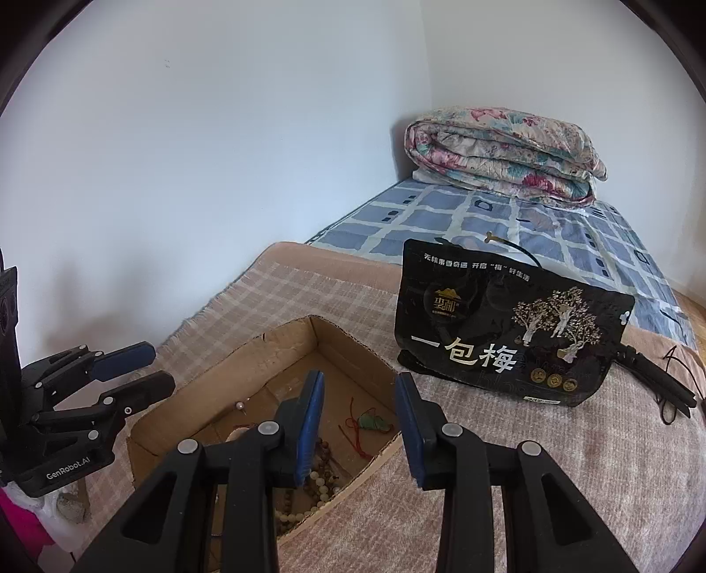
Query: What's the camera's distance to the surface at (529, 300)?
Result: 204 mm
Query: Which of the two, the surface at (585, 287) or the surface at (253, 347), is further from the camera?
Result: The surface at (253, 347)
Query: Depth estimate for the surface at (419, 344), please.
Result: 270 mm
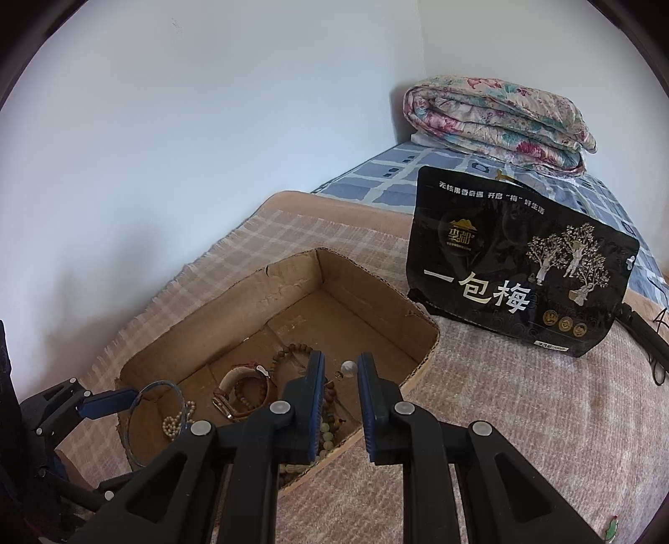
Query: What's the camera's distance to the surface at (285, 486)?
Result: 113 mm
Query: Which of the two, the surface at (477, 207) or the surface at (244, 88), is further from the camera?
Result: The surface at (244, 88)
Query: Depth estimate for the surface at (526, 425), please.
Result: 160 mm
